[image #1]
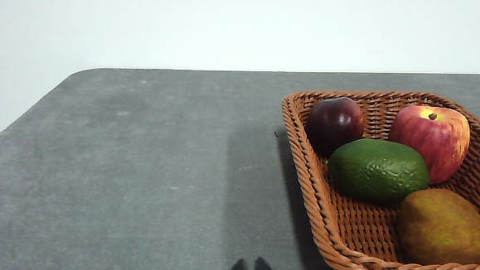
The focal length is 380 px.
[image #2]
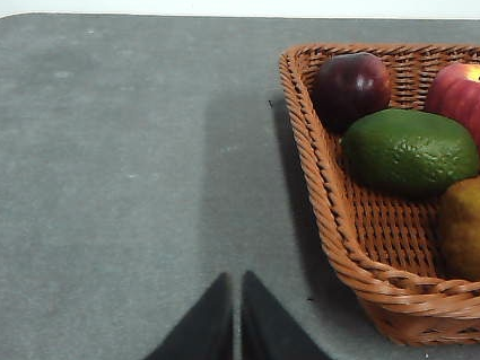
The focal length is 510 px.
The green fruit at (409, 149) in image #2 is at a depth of 12 inches.
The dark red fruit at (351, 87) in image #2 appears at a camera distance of 15 inches.
